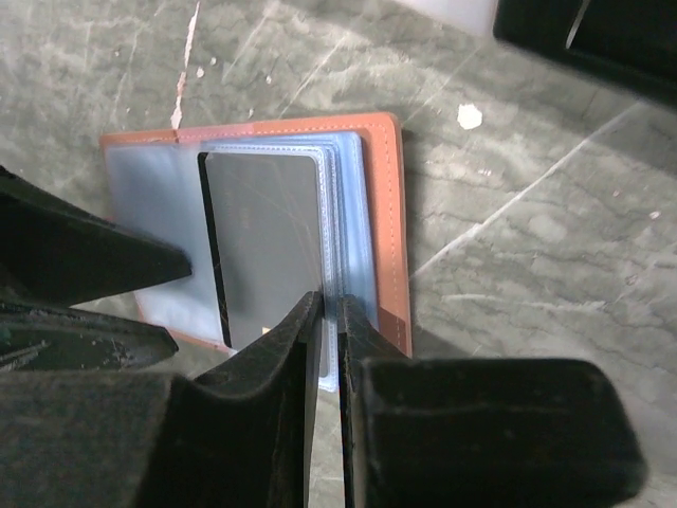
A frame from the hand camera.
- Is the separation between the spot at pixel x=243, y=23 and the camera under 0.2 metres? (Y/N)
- Y.
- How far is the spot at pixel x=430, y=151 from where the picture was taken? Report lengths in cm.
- It's roughly 13.1 centimetres from the lens.
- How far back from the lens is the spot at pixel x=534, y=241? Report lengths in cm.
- Maybe 12.2 centimetres.
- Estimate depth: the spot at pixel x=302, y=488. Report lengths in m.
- The depth is 0.086 metres.
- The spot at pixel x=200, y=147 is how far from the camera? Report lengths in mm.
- It's about 172 millimetres away.
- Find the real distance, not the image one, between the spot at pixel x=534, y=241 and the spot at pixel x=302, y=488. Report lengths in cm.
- Around 9.1 centimetres.
